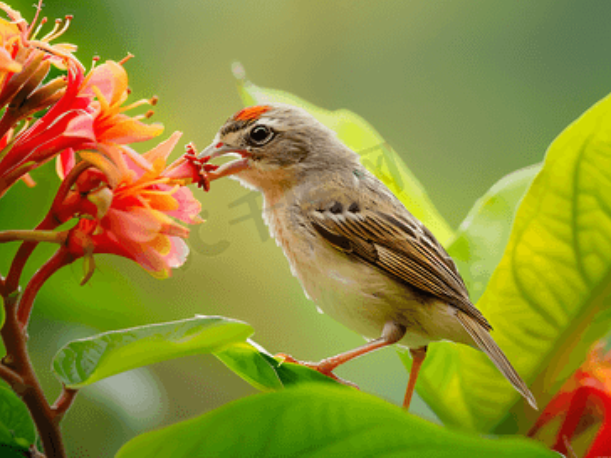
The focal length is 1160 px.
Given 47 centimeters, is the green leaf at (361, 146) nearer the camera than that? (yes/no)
Yes

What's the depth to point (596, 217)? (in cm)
28.9 centimeters

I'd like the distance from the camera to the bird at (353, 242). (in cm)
34.4 centimeters

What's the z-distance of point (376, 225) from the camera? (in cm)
34.8 centimeters

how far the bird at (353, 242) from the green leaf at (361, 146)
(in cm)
2.9 centimeters

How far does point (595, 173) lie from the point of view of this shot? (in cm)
28.7 centimeters

